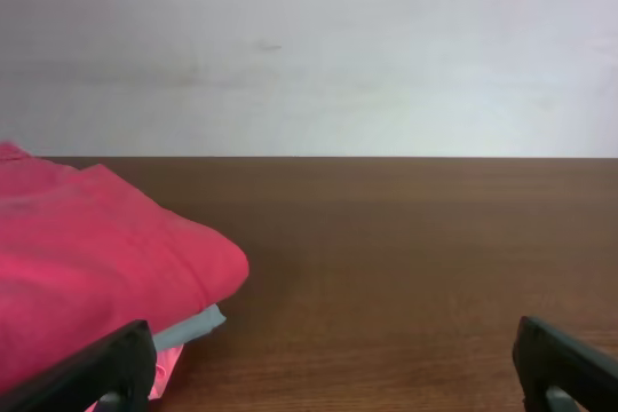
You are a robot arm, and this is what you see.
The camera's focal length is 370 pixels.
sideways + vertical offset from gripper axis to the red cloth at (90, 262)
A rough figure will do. 14 centimeters to the left and 5 centimeters down
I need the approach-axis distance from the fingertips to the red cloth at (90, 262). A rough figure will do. around 10 centimeters
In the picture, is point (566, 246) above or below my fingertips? above
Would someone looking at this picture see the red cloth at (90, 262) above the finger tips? yes
